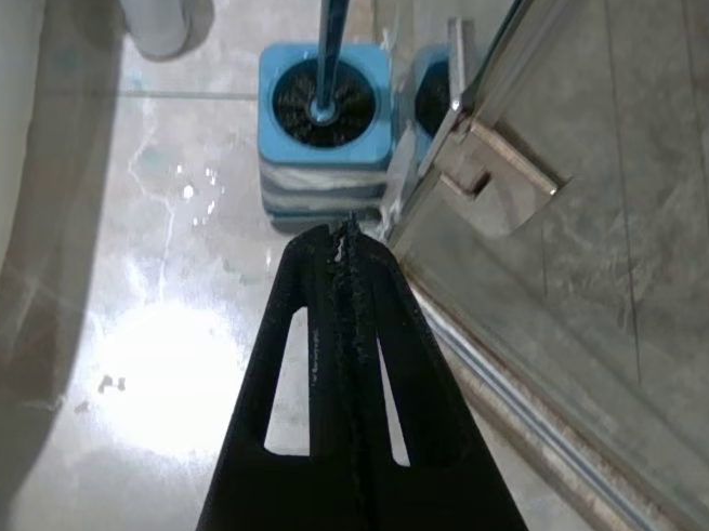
Question: Tell me if the point at (x=359, y=203) is nearer to the camera than 40 centimeters.
Answer: no

Question: Find the depth of the point at (x=302, y=8). Answer in cm.
Answer: 72.2 centimeters

Question: how far is the point at (x=359, y=203) from the point at (x=217, y=249) in real life
Answer in cm.
Answer: 14.8 centimeters

Question: What's the 3D distance the point at (x=42, y=300) to the point at (x=93, y=307) in cm?
Answer: 4.9 centimeters

Question: Please tell me the depth of the point at (x=217, y=249) as seen from the camera. Answer in cm.
Answer: 64.6 centimeters

